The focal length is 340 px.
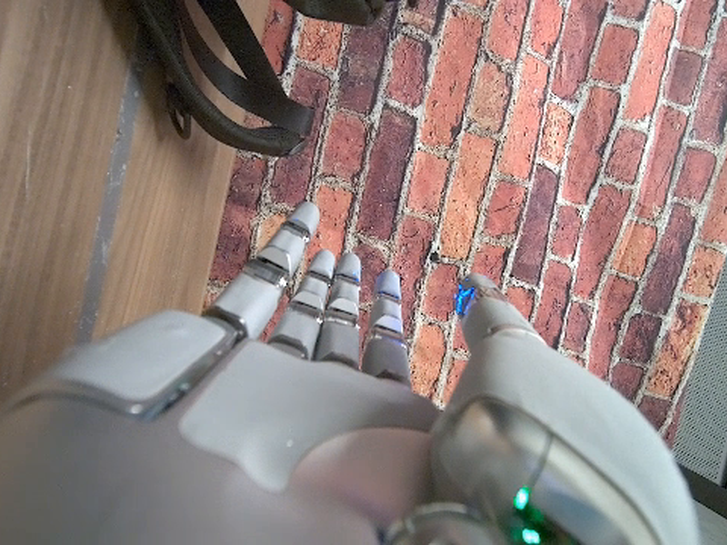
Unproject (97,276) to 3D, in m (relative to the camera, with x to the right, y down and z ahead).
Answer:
(-0.180, 0.003, 0.233)

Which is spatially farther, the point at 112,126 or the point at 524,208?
the point at 524,208

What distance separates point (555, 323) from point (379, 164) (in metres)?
0.404

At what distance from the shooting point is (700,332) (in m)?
0.611

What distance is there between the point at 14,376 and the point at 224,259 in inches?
13.08

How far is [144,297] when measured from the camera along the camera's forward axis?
305 millimetres

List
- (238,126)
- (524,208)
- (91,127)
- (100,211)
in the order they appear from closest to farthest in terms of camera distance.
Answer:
1. (91,127)
2. (100,211)
3. (238,126)
4. (524,208)

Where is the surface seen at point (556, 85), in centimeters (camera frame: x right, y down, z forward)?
(32.1, -28.6, 55.9)

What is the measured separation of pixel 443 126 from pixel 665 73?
40.8cm

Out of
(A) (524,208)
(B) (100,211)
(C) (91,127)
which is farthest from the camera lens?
(A) (524,208)

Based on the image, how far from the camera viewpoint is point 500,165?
0.547 m

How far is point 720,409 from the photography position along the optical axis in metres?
1.050

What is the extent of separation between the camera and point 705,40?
57.6 cm

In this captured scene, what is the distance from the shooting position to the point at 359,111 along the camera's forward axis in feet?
1.692

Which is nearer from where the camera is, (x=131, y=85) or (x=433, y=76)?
(x=131, y=85)

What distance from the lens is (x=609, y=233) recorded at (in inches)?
23.37

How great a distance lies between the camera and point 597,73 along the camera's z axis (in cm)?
56.6

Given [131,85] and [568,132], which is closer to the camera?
[131,85]

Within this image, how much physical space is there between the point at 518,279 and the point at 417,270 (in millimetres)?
181

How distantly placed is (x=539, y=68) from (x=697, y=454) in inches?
51.88

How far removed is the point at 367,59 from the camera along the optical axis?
1.681ft

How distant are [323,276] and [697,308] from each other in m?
0.785

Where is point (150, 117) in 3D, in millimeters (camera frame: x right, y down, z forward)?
(-157, -106, 256)
